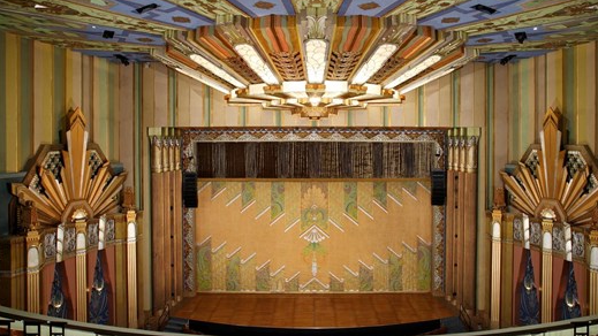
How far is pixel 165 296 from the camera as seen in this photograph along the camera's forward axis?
13.5m

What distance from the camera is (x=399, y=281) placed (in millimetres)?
15001

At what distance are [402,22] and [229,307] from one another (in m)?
10.2

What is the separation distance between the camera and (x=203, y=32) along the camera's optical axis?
23.3 feet

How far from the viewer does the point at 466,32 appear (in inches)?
308

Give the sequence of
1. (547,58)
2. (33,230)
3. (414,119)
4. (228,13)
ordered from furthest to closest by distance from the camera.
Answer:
(414,119) → (547,58) → (33,230) → (228,13)

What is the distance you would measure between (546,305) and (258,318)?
7.00 metres

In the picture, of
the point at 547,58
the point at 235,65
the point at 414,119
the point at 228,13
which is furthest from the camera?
the point at 414,119

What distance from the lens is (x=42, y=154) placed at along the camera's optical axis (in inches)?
384

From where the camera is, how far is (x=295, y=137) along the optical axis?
13732 millimetres

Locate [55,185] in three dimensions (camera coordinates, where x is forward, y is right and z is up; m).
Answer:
(10.05, -4.85, -0.35)

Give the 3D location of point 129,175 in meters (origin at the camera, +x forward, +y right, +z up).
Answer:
(12.81, -4.32, -0.19)

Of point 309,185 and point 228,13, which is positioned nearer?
point 228,13

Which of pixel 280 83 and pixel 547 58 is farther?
pixel 547 58

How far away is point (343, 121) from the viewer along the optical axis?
13093mm

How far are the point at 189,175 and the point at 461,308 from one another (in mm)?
8301

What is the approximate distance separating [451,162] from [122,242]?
28.7 feet

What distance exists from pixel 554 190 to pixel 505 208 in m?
1.89

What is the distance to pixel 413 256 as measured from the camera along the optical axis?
14900 mm

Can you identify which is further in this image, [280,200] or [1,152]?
[280,200]

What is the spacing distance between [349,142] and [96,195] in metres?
6.73

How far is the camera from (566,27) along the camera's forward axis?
8.05m

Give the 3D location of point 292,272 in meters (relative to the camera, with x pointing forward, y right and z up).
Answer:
(15.10, -0.20, -3.15)
